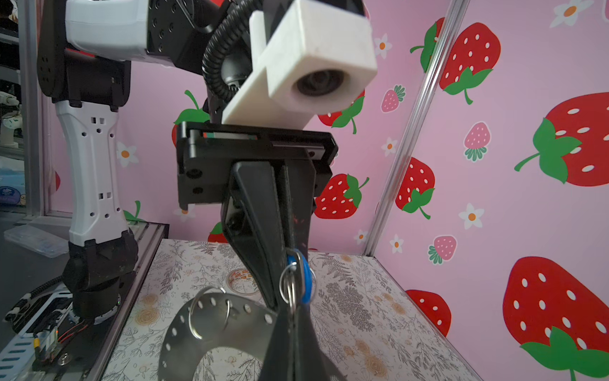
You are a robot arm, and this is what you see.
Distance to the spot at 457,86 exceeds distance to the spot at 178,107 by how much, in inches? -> roughly 3.8 inches
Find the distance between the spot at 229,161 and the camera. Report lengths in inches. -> roughly 4.9 inches
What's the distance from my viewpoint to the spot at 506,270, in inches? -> roughly 22.0 inches
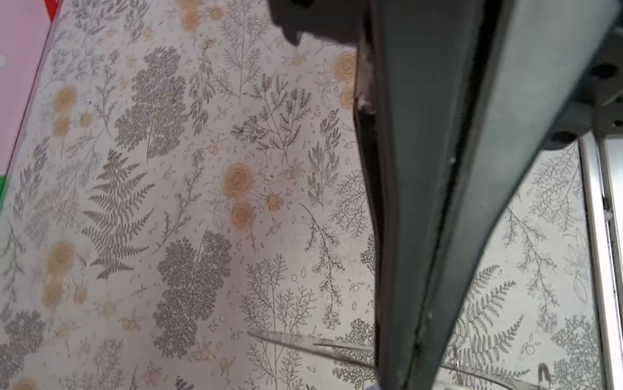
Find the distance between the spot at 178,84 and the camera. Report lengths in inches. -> roughly 20.9 inches
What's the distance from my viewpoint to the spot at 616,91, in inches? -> roughly 3.8 inches
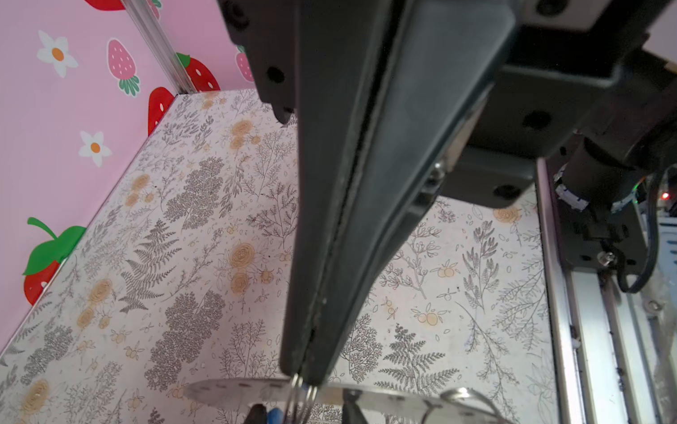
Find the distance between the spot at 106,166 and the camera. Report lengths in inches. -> roughly 22.7 inches
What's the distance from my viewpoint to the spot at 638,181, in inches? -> roughly 13.4 inches
